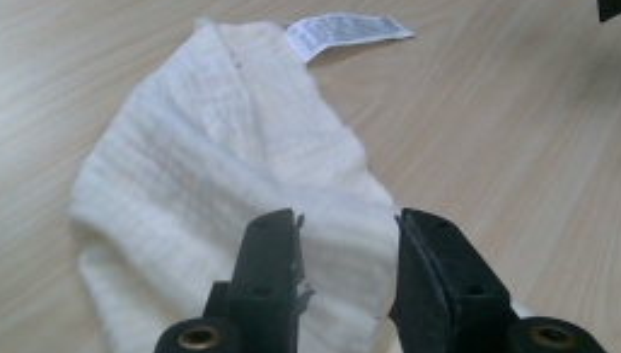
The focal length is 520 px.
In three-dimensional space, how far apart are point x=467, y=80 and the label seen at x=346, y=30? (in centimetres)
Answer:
8.4
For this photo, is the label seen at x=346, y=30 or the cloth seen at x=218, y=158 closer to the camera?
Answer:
cloth
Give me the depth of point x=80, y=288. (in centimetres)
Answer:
20.3
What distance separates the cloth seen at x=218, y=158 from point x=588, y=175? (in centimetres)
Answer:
20.7
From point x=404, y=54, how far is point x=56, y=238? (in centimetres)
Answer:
23.9
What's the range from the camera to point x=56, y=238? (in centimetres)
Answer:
21.7
